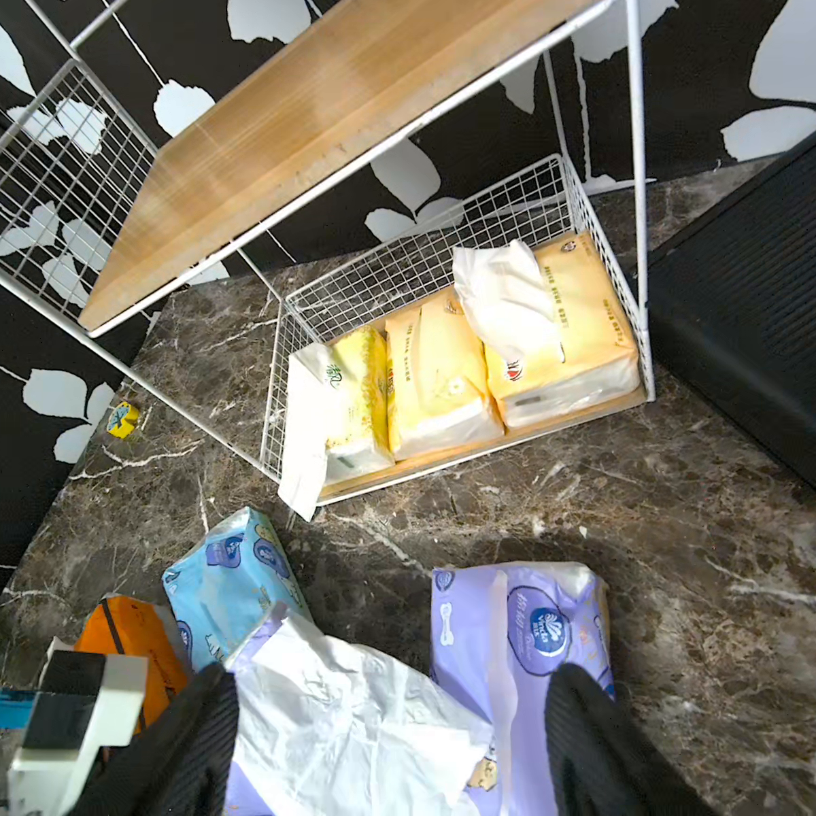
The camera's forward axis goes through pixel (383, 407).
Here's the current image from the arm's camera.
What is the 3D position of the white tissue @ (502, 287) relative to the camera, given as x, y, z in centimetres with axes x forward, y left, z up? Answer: (35.3, -9.1, 9.5)
